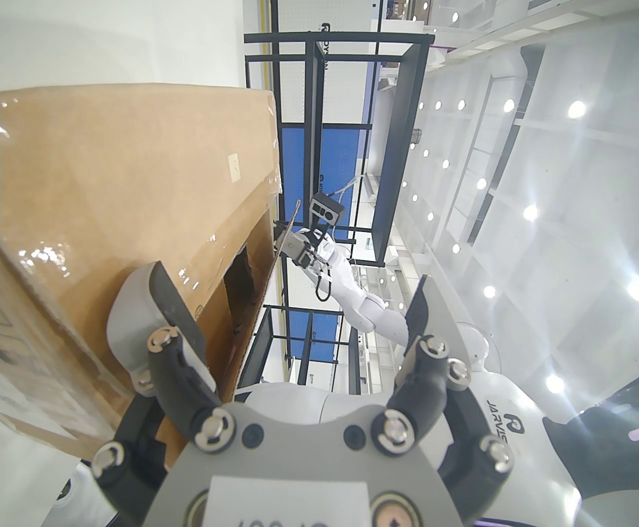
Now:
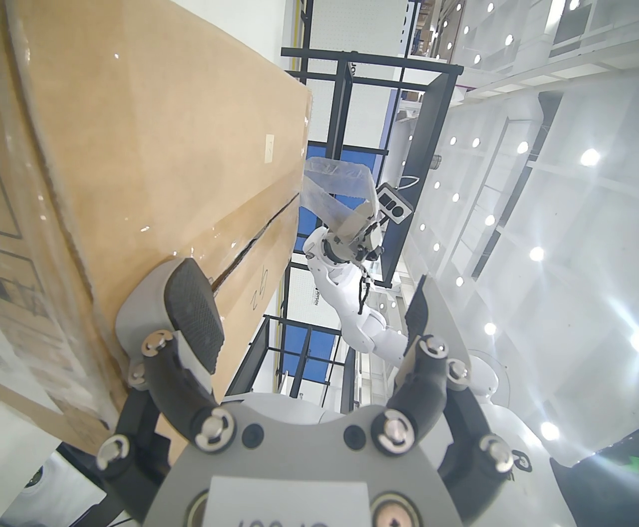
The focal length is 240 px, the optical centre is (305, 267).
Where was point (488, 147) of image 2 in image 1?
[474, 108]
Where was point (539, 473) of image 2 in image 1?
[532, 434]
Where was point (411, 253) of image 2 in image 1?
[406, 226]
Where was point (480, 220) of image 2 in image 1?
[472, 185]
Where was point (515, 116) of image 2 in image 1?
[499, 74]
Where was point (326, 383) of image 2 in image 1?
[334, 362]
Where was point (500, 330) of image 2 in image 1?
[500, 292]
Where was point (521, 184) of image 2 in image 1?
[510, 144]
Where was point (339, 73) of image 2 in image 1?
[308, 54]
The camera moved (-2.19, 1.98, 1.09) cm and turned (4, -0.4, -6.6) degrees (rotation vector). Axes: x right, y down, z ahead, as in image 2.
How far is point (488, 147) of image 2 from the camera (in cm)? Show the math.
In image 1: (474, 108)
Lens distortion: too large to triangulate
Depth ≈ 439.4 cm
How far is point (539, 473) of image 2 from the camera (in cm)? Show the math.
In image 1: (532, 434)
Lens distortion: too large to triangulate
Depth ≈ 32.0 cm
